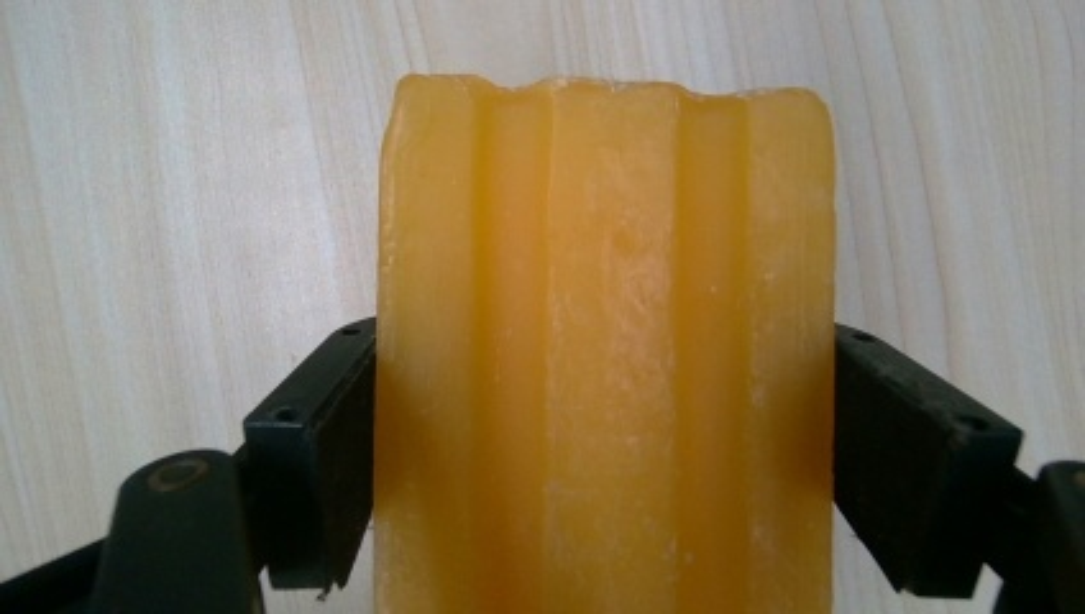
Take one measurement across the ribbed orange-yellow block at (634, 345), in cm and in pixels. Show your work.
Physical size ≈ 6.4 cm
Endpoints: (380, 345), (830, 345)
Size in the image = 830 - 380 = 450 px
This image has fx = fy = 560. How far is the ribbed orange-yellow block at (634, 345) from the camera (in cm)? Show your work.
Distance = focal length × physical size / size in the image = 560 × 6.4 / 450 = 8.0 cm
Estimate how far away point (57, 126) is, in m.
0.17
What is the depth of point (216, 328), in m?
0.17
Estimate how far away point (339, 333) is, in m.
0.09
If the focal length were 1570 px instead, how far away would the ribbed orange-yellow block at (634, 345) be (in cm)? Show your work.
Distance = focal length × physical size / size in the image = 1570 × 6.4 / 450 = 22.3 cm
